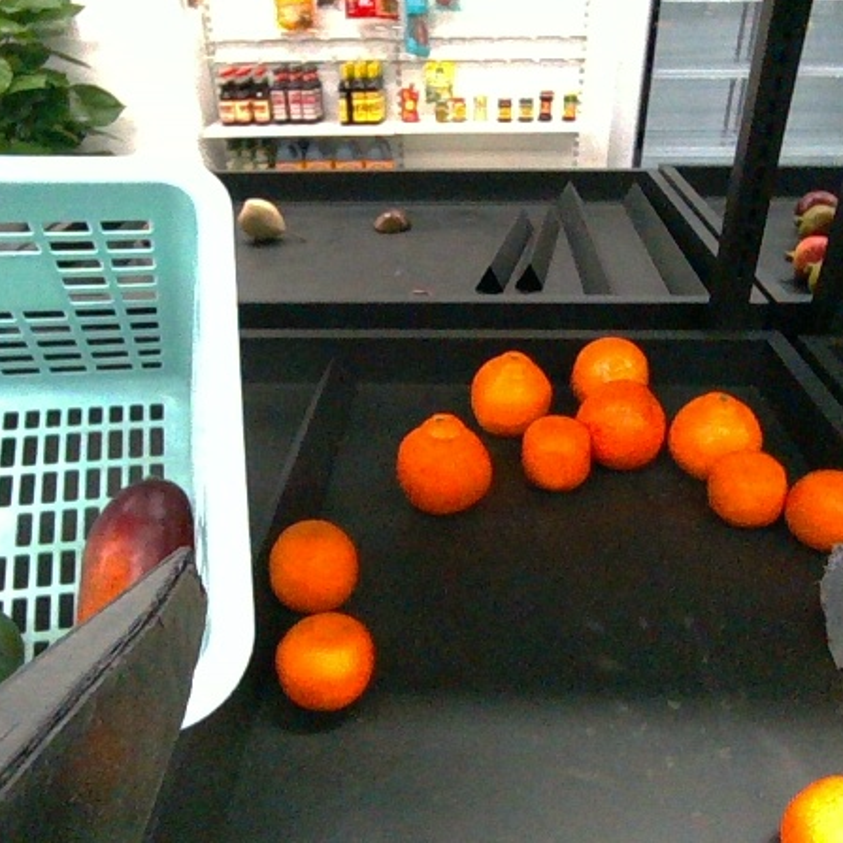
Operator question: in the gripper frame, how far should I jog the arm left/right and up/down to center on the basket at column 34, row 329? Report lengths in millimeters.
left by 251 / down by 119
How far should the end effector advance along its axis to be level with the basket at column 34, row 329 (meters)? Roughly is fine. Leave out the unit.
0.33
